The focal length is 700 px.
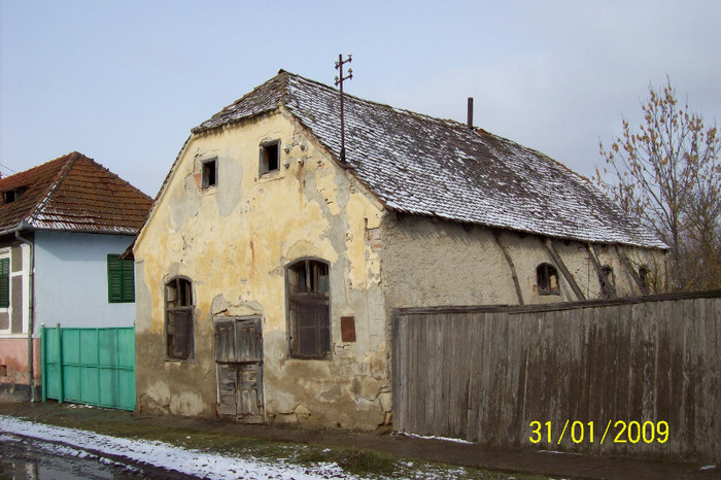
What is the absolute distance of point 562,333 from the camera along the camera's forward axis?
868 cm

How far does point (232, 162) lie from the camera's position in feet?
42.4

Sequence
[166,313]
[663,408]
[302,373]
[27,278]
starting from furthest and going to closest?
1. [27,278]
2. [166,313]
3. [302,373]
4. [663,408]

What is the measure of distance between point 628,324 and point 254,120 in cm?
738

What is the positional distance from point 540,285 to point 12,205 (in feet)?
47.6

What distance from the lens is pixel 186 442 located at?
1062 cm

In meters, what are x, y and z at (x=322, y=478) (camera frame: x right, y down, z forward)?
(-0.41, 2.61, 7.65)

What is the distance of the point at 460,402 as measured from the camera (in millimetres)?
9664

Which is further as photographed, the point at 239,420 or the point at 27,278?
the point at 27,278

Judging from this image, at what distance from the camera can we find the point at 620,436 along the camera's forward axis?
801cm

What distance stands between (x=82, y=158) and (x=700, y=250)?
1748cm

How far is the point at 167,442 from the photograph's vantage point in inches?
418

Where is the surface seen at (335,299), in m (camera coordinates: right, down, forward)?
(-0.40, 0.94, 11.07)

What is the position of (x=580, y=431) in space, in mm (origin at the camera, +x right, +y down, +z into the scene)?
(2626, 2282, 8359)

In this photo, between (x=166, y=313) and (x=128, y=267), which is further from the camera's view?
(x=128, y=267)

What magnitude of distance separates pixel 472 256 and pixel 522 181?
5.30 m

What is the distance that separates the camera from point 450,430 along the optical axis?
31.9 feet

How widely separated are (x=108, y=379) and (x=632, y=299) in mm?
11394

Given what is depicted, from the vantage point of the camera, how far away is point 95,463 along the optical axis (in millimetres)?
9320

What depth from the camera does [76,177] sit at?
65.6 feet

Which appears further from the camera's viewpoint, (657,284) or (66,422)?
(657,284)

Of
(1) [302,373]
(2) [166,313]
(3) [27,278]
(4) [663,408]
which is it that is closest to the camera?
(4) [663,408]

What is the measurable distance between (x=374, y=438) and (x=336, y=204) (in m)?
3.62
